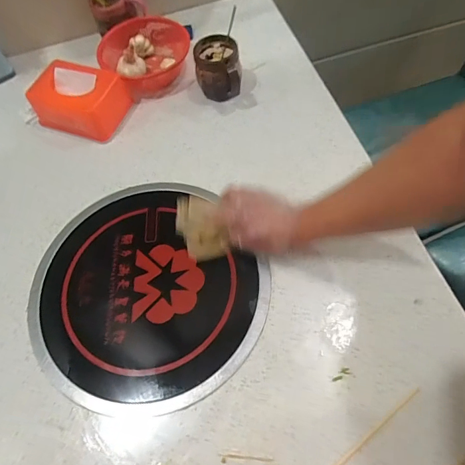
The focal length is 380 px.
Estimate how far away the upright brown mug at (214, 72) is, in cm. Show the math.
Endpoints: (217, 34), (217, 102)
Actual span ≈ 12.6 cm
Apparent span = 102 − 34 = 68 px
Depth = focal length × actual span / apparent span = 380 × 12.6 / 68 = 70.4 cm
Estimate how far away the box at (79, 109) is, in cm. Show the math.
Endpoints: (30, 85), (127, 113)
Actual span ≈ 18.8 cm
Apparent span = √((127 − 30)² + (113 − 85)²) = 101 px
Depth = focal length × actual span / apparent span = 380 × 18.8 / 101 = 70.7 cm
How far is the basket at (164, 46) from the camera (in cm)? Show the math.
Endpoints: (96, 52), (189, 52)
Actual span ≈ 18.7 cm
Apparent span = 189 − 96 = 93 px
Depth = focal length × actual span / apparent span = 380 × 18.7 / 93 = 76.4 cm
